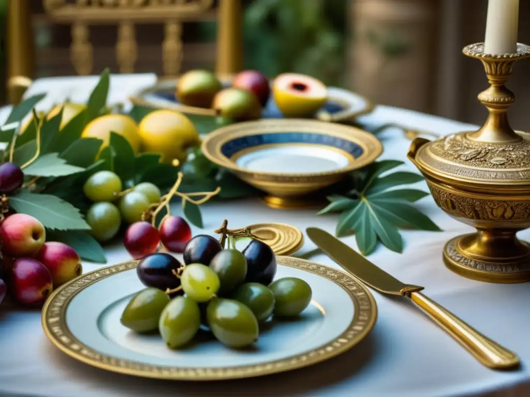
If I drew a straight line from the bunch of green grape seen at (213, 293) to the gold rimmed plate seen at (206, 356), how long would it be? Report lengths in cm. Number only.
Answer:
4.1
If I drew a straight line from the yellow lemon seen at (55, 111) to the blue and gold rim bowl seen at (292, 140), how long would it be? Report lengths in cm. Number only.
Answer:
23.2
If I drew a straight line from the surface at (457, 207) to the gold knife seen at (414, 294), how long would it be? Report lengths in cm. Number only.
Answer:
8.5
If I drew a straight line from the surface at (254, 308) to the surface at (161, 273), how long would it be? Report lengths in cm. Number only.
Answer:
6.6
